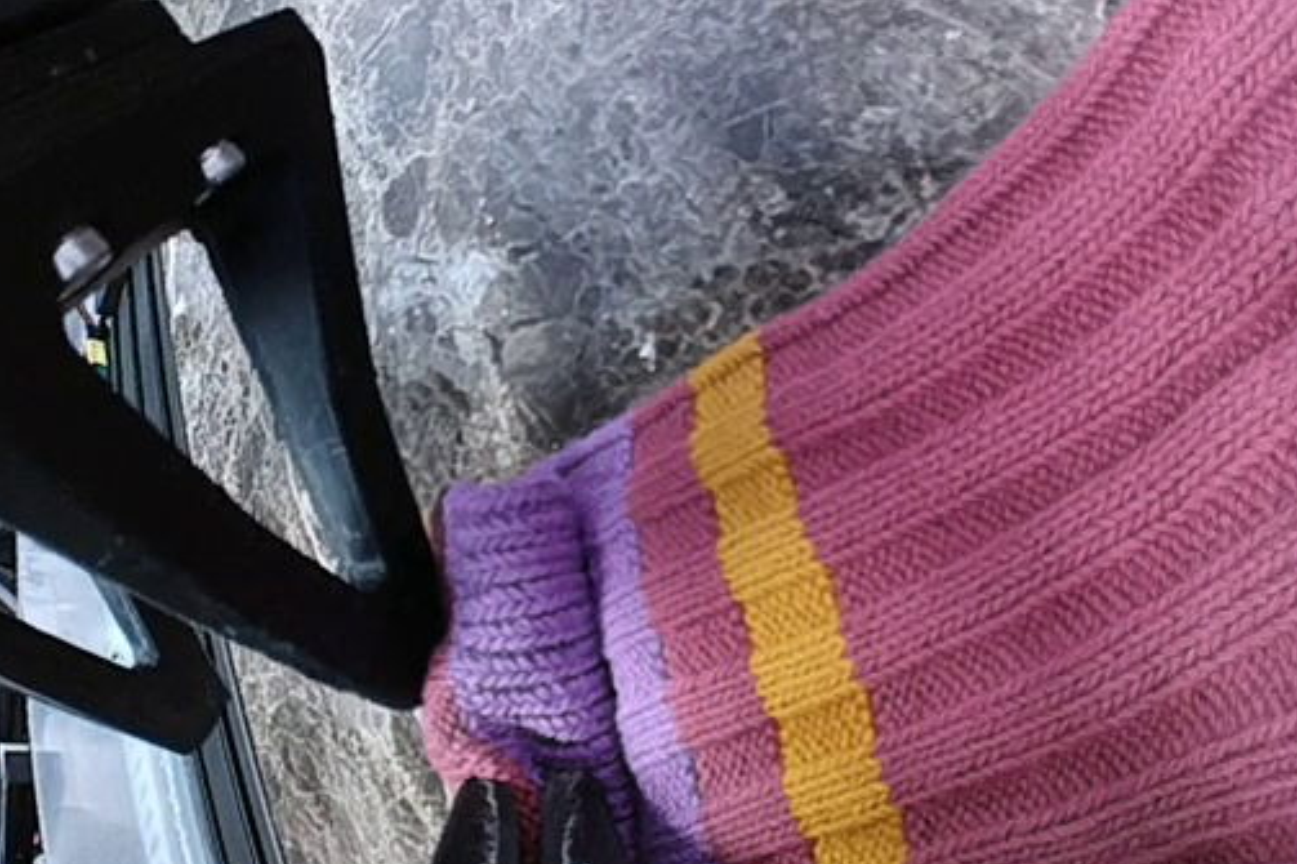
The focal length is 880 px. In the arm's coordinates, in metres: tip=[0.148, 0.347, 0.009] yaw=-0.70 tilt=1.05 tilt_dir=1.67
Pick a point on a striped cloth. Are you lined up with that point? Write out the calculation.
Striped cloth: at (945, 630)
Going straight down, the gripper lands at: (595, 800)
Gap right in the image ≈ 0.048 m
Gap up in the image ≈ 0.024 m
Image right, in the arm's axes = (cos(yaw), sin(yaw)) = (cos(-0.70), sin(-0.70)) = (0.765, -0.644)
Image up, in the arm's axes = (-sin(yaw), cos(yaw)) = (0.644, 0.765)
Move = gap right * image right + gap up * image up = 0.048 * (0.765, -0.644) + 0.024 * (0.644, 0.765) = (0.052, -0.013) m
Target = tip + move = (0.148, 0.347) + (0.052, -0.013) = (0.200, 0.334) m
Distance to move = sqrt(0.052^2 + (-0.013)^2) = 0.054 m
Lined up (within 0.02 m)? 0.054 >= 0.02, so no
